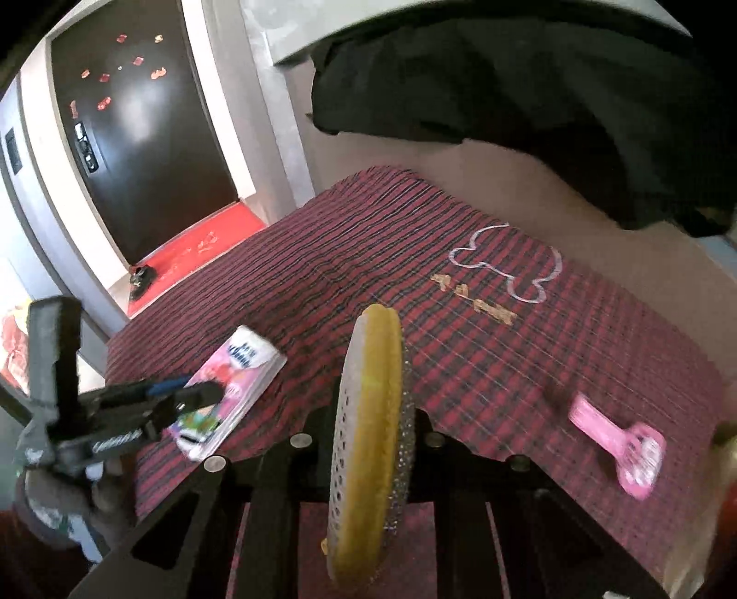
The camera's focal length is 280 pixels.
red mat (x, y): <198, 249>
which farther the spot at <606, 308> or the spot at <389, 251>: spot at <389, 251>
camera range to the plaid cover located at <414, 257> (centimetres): 29.0
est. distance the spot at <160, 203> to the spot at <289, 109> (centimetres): 161.1
